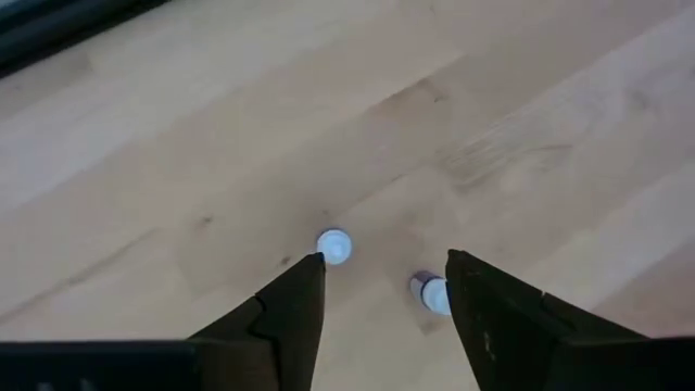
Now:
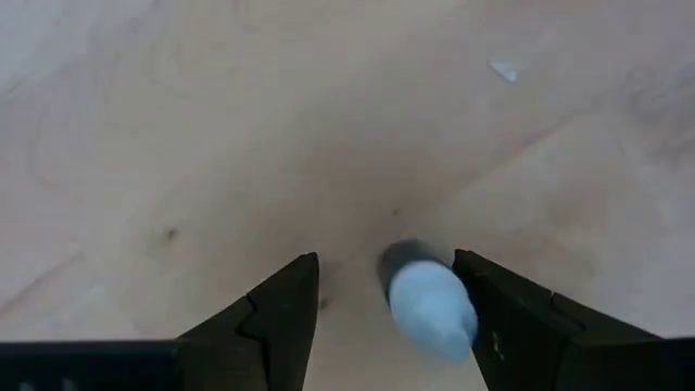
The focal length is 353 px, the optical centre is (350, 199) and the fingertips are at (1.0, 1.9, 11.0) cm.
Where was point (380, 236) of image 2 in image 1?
[318, 225]
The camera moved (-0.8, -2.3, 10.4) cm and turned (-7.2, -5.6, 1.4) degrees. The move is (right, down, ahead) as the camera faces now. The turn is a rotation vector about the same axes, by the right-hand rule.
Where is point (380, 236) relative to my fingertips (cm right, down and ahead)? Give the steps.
In image 1: (318, 225)
Lens distortion: small
Corrected for the turn = (318, 225) rotated by (7.2, 5.6, -1.4) degrees = (353, 181)
Disparity in y = 181 − 236 = -55 px
Pixels from centre = 181 − 199 = -18 px
Depth = (focal length × move down − pixels from centre × move ahead) / disparity = (353 × (-2.3) − (-18) × 10.4) / (-55) = (-811.9 − (-187.2)) / (-55) = -624.7 / (-55) = 11.4 cm
Right of the camera = (x − centre x) × depth / focal length = (380 − 350) × 11.4 / 353 = 1.0 cm
Down from the camera = (y − centre y) × depth / focal length = (236 − 199) × 11.4 / 353 = 1.2 cm
Offset = (right, down, depth) − fingertips = (1.0, 1.2, 11.4) − (1.0, 1.9, 11.0) = (0.0, -0.7, 0.4) cm
Between the fingers? maybe
